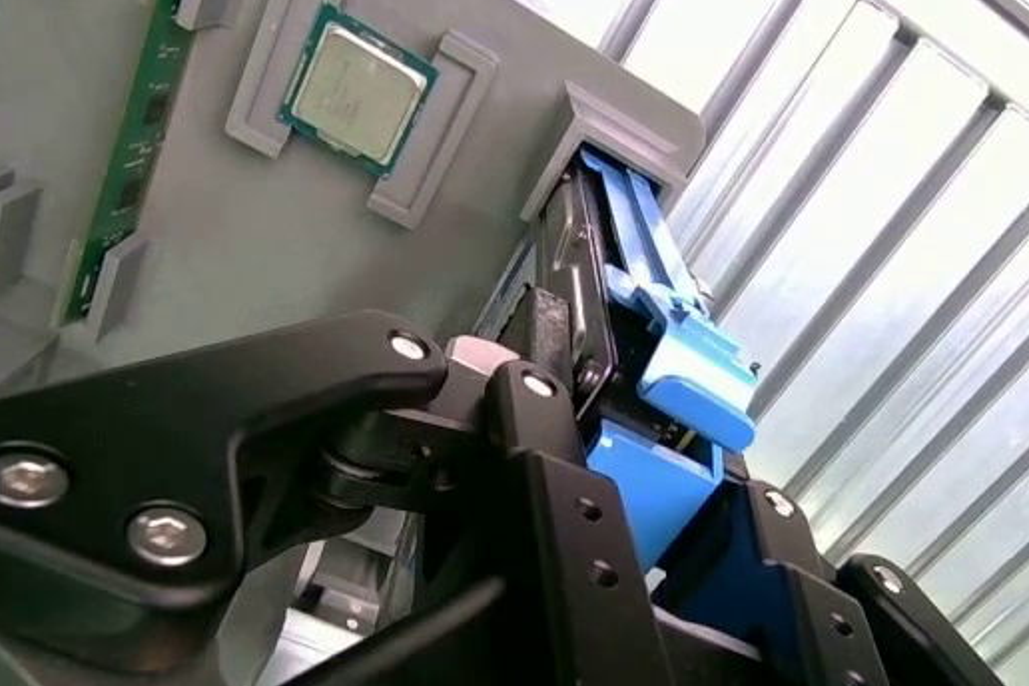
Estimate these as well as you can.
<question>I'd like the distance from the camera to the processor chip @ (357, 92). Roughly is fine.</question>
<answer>About 23 centimeters.</answer>
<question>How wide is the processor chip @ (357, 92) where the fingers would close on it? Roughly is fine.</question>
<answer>About 4 centimeters.</answer>
